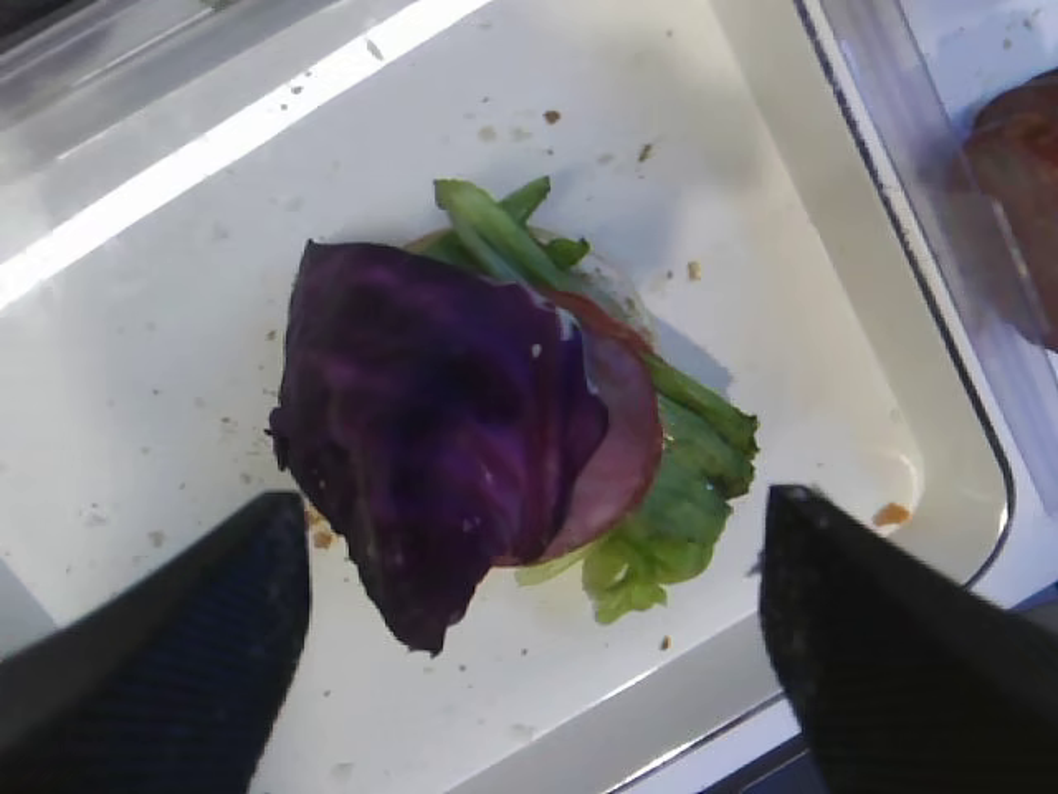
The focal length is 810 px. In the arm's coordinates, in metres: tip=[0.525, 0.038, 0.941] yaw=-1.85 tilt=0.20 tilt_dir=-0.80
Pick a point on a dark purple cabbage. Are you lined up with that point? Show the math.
Dark purple cabbage: pixel (428, 414)
Spot straight below the gripper: (509, 448)
Offset right in the image: about -0.017 m
Offset up in the image: about 0.008 m
Image right, in the arm's axes = (cos(yaw), sin(yaw)) = (cos(-1.85), sin(-1.85)) = (-0.276, -0.961)
Image up, in the arm's axes = (-sin(yaw), cos(yaw)) = (0.961, -0.276)
Move = offset right * image right + offset up * image up = -0.017 * (-0.276, -0.961) + 0.008 * (0.961, -0.276) = (0.012, 0.014) m
Goal = tip + move = (0.525, 0.038) + (0.012, 0.014) = (0.537, 0.052) m
Length of the move = sqrt(0.012^2 + 0.014^2) = 0.018 m
Lined up (within 0.02 m)? 0.018 < 0.02, so yes
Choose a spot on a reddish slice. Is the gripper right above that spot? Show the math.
Reddish slice: pixel (627, 440)
Spot straight below the gripper: (509, 448)
Offset right in the image: about 0.026 m
Offset up in the image: about -0.001 m
Image right, in the arm's axes = (cos(yaw), sin(yaw)) = (cos(-1.85), sin(-1.85)) = (-0.276, -0.961)
Image up, in the arm's axes = (-sin(yaw), cos(yaw)) = (0.961, -0.276)
Move = offset right * image right + offset up * image up = 0.026 * (-0.276, -0.961) + (-0.001) * (0.961, -0.276) = (-0.008, -0.025) m
Goal = tip + move = (0.525, 0.038) + (-0.008, -0.025) = (0.517, 0.013) m
Length of the move = sqrt((-0.008)^2 + (-0.025)^2) = 0.026 m
Lined up (within 0.02 m)? 0.026 >= 0.02, so no
